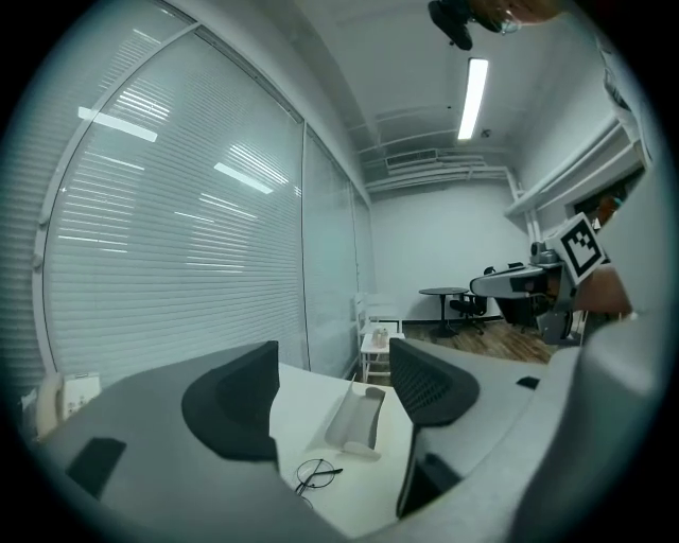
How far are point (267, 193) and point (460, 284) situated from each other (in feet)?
10.040

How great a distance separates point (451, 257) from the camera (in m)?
2.452

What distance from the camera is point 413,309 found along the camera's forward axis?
2.631 m

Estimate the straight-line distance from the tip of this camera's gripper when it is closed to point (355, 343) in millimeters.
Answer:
1829

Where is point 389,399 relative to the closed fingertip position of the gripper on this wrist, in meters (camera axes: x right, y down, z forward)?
(0.110, 0.245, 0.180)

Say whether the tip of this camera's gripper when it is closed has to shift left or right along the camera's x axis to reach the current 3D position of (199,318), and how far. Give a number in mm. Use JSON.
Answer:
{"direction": "left", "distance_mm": 463}

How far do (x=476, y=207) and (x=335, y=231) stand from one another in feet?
9.339

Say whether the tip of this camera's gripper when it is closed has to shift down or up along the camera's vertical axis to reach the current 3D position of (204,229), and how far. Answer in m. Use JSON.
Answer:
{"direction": "up", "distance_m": 0.185}

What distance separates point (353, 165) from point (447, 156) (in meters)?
1.711

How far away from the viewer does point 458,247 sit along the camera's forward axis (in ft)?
7.912

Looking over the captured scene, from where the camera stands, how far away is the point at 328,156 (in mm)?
1420

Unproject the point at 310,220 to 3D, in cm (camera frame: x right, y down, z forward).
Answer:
(-18.9, -32.9, 107.7)

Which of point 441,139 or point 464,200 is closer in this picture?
point 441,139

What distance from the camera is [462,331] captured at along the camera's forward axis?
2.008 meters

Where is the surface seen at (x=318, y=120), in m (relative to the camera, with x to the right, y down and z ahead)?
(-0.184, -1.458, 1.243)

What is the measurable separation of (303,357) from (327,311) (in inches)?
15.51

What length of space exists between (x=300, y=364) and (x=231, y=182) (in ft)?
3.373

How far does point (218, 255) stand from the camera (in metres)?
0.502

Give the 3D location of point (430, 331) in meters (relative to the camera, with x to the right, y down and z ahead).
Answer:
(1.474, 1.024, 2.232)

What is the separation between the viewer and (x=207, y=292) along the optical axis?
1.496 ft

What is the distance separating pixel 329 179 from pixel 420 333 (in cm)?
245.4

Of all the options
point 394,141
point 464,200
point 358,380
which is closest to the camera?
point 358,380

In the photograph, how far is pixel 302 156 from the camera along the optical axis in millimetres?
1014

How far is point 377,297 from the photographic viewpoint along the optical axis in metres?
1.585

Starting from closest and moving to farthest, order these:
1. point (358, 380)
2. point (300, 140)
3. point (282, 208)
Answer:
point (282, 208) → point (300, 140) → point (358, 380)

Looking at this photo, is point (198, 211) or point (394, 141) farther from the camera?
point (394, 141)

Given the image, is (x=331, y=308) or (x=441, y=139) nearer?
(x=331, y=308)
